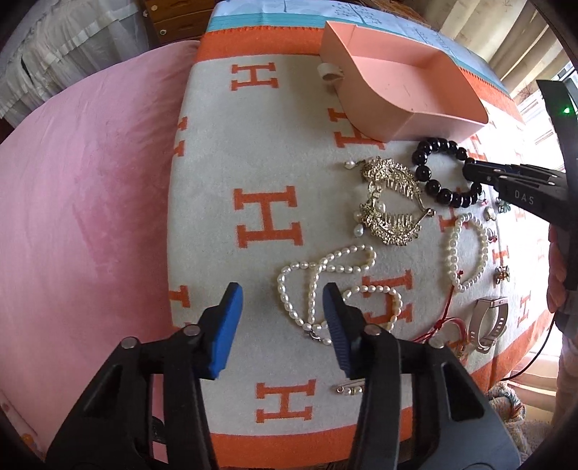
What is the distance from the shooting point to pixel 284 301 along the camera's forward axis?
0.151 metres

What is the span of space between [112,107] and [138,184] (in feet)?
0.769

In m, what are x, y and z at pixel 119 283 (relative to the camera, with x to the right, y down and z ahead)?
(-0.253, 0.088, 0.266)

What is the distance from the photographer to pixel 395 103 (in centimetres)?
18.8

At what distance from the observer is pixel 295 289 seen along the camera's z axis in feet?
0.507

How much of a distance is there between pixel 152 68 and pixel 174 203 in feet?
1.424

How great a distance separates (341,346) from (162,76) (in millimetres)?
525

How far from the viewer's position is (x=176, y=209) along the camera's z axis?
0.161 meters

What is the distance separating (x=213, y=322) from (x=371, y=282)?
4.78 inches

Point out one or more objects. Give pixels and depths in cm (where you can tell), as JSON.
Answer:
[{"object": "long pearl necklace", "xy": [323, 263]}, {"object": "blanket", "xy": [217, 152], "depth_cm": 17.1}, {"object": "watch", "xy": [488, 322]}, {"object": "pearl bracelet", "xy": [466, 250]}]

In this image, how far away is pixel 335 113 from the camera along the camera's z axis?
0.182m

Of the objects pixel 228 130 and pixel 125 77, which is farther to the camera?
pixel 125 77

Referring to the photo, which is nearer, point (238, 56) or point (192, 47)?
point (238, 56)

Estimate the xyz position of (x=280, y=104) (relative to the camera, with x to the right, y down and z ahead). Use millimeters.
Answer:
(-3, -112, 182)

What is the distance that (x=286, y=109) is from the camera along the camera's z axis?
0.181 meters

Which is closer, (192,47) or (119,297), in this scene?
(119,297)

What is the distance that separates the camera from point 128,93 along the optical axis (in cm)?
32.6

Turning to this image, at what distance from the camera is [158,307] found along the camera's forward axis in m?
0.265
